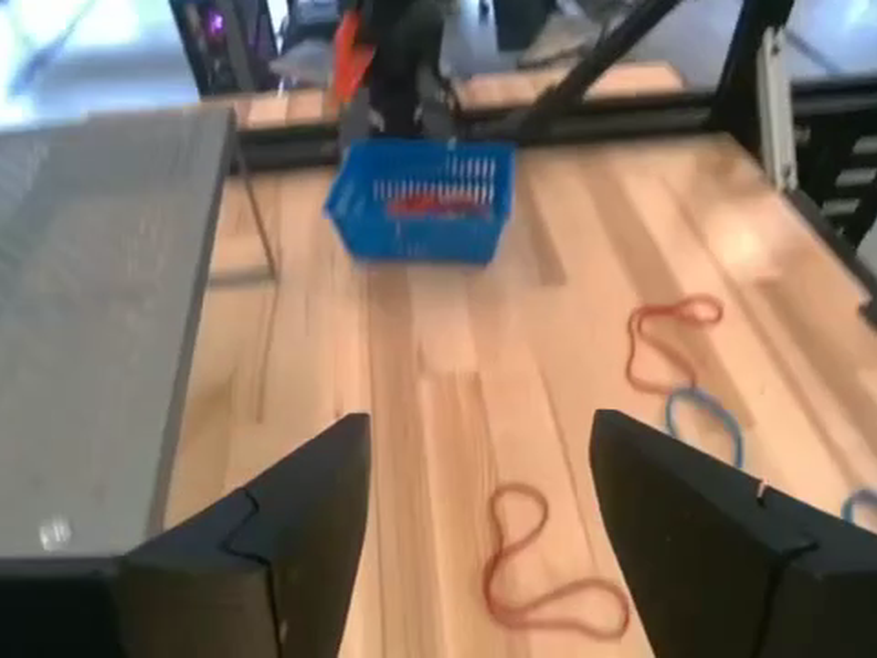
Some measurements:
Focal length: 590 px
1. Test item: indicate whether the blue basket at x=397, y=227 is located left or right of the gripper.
left
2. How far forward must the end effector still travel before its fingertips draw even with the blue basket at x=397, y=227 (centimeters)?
approximately 39.4cm
